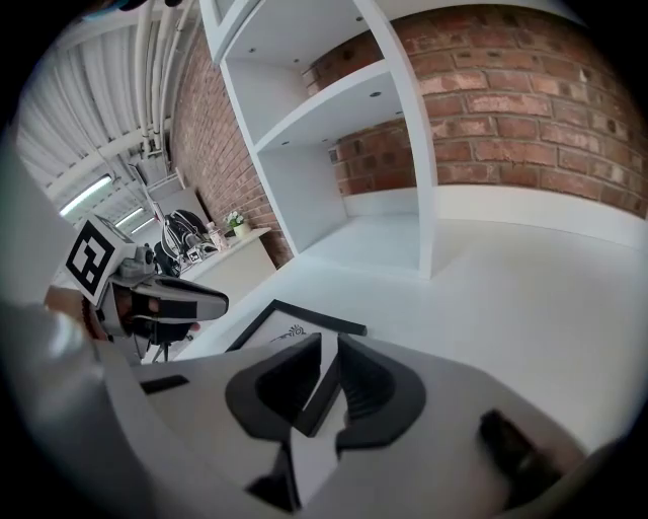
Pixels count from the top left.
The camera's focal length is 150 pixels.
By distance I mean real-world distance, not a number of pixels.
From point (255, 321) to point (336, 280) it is 14.2cm.
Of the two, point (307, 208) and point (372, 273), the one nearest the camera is point (372, 273).
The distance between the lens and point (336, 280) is 24.9cm.
